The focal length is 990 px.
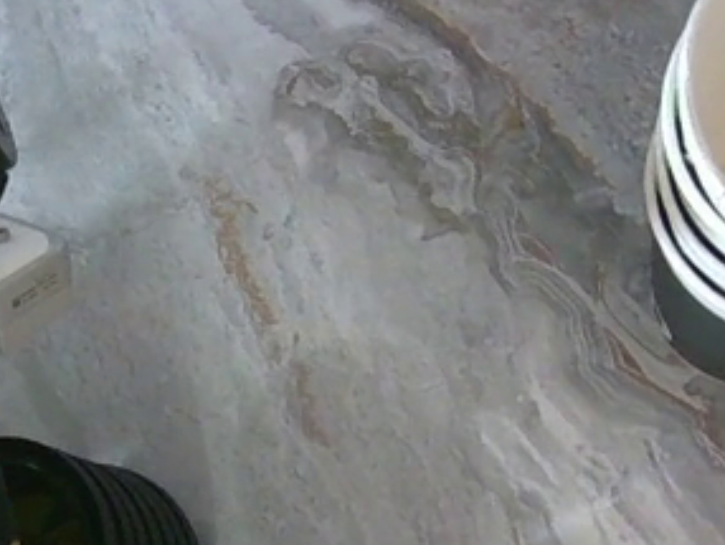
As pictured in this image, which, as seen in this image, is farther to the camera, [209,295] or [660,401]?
[209,295]

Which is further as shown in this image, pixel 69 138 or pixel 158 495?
pixel 69 138

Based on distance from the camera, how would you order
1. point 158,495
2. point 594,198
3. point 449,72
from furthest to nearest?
point 449,72 > point 594,198 > point 158,495

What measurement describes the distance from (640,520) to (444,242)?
12.6 centimetres

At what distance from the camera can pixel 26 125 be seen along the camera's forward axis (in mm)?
450

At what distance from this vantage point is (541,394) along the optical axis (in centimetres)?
37.2

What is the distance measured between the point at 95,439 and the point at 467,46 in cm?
22.0

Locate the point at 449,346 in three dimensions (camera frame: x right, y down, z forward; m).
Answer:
(0.032, 0.028, 0.383)

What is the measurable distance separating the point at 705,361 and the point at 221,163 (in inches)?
8.12

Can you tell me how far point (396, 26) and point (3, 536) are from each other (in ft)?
0.868

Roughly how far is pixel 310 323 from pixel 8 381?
134mm

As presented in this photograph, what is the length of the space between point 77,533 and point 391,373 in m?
0.136

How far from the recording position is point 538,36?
0.420 meters

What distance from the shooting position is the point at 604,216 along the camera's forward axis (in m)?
0.391

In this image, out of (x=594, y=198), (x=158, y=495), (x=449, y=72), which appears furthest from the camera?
(x=449, y=72)

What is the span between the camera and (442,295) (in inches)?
15.37

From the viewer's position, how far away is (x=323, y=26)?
439 millimetres

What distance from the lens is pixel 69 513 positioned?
30.9 centimetres

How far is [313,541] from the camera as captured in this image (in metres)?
0.366

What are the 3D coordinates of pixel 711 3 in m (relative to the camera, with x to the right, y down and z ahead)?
(0.074, -0.057, 0.235)

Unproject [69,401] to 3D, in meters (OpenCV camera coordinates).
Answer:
(-0.122, 0.053, 0.401)

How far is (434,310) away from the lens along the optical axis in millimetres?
389

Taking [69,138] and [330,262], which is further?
[69,138]
